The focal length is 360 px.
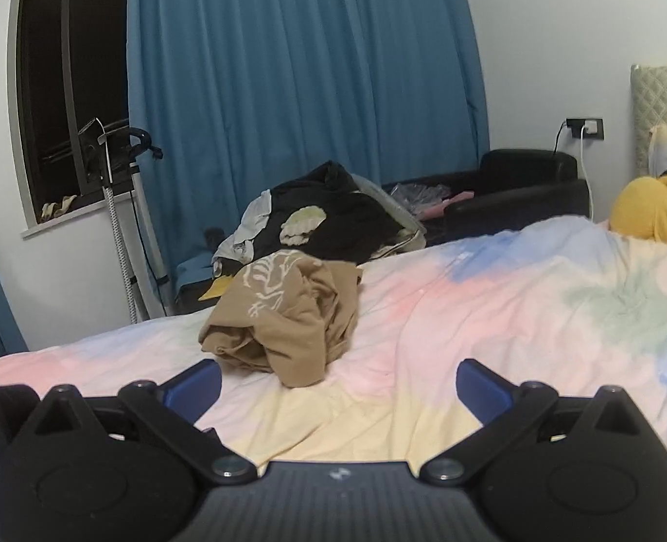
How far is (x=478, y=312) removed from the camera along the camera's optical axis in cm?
45.8

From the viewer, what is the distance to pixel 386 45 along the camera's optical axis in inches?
57.56

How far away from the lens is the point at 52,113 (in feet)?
4.144

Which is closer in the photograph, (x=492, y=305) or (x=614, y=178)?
(x=492, y=305)

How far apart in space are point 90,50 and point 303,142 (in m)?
1.203

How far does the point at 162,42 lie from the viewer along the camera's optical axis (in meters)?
1.179

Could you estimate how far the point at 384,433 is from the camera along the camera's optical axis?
307 mm

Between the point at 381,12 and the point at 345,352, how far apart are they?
166.5cm

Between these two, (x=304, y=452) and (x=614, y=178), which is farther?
(x=614, y=178)

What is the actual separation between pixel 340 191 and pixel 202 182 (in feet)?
2.031

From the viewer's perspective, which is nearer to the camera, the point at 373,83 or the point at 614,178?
the point at 614,178

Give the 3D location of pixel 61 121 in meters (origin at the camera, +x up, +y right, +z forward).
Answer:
(0.738, -1.340, 1.292)

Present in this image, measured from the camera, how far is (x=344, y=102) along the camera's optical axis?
4.956 ft

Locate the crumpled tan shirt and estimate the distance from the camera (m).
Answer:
(289, 316), 0.412 m

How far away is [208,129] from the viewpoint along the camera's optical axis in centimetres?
138.6

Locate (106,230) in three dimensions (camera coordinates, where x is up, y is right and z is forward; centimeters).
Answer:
(18.6, -103.3, 141.5)

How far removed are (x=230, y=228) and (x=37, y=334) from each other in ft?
3.992

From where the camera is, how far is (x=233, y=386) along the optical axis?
405mm
